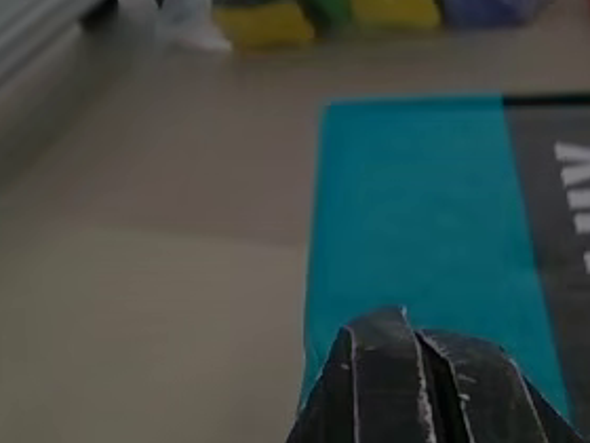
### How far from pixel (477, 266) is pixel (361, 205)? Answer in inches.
1.2

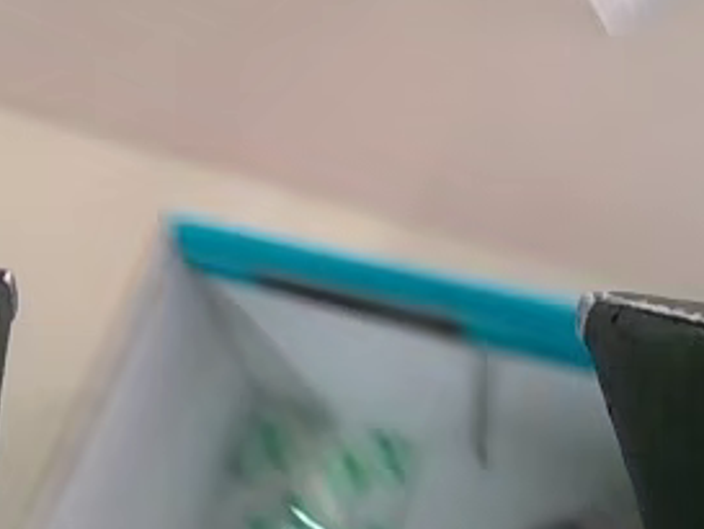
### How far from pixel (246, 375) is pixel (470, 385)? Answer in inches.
2.3

